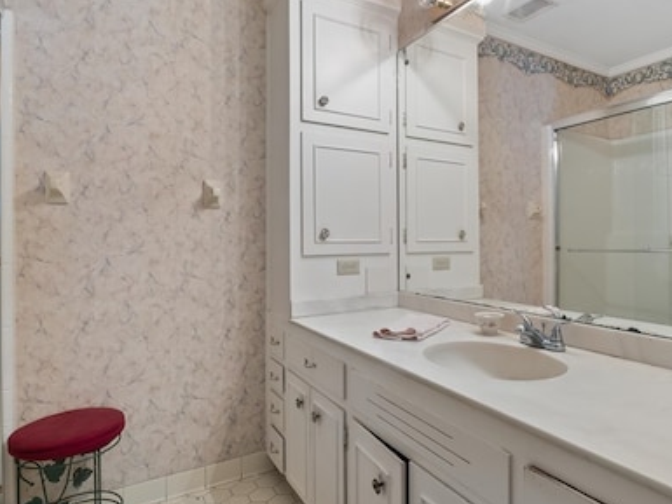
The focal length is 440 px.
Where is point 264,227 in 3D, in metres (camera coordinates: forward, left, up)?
(2.13, 0.31, 0.12)

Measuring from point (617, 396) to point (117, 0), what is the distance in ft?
7.21

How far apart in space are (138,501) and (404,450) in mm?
1398

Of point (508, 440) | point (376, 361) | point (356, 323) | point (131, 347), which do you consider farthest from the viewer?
point (131, 347)

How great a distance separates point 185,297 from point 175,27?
3.80 feet

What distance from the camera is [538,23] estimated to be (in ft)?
4.37

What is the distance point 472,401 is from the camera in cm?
84

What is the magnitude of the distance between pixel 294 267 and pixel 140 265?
2.07ft

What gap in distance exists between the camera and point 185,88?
6.46ft

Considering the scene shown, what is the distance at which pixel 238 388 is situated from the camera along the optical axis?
6.97ft

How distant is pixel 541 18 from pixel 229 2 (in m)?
1.40

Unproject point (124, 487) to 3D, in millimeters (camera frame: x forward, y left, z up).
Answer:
(1968, 817, -932)

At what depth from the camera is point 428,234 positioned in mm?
1869

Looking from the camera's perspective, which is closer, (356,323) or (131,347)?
(356,323)

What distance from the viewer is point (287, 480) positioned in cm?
192

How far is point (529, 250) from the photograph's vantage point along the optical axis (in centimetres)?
140

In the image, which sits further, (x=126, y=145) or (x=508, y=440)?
(x=126, y=145)

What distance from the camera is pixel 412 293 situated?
1.93m

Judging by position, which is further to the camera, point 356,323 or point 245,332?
point 245,332

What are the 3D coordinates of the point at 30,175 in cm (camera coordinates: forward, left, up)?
(178, 109, 29)

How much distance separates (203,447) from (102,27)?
1.79m

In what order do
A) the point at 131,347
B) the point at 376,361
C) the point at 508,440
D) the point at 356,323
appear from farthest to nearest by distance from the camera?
the point at 131,347, the point at 356,323, the point at 376,361, the point at 508,440

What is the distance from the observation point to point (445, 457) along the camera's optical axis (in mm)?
940
